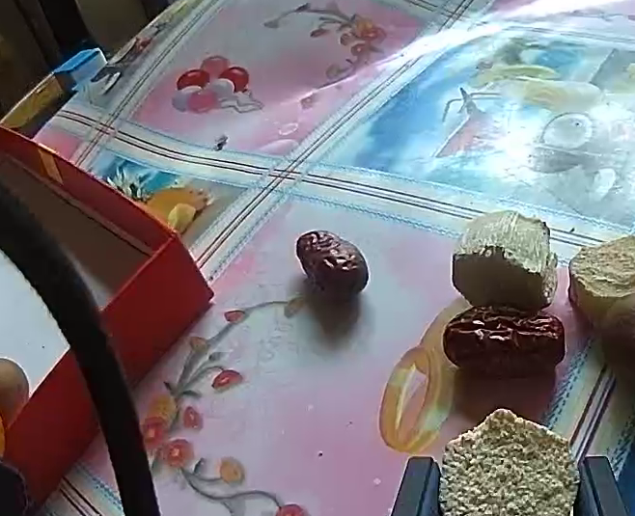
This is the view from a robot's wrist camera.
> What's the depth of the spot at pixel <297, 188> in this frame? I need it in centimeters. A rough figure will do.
24
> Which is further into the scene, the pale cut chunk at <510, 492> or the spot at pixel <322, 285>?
spot at pixel <322, 285>
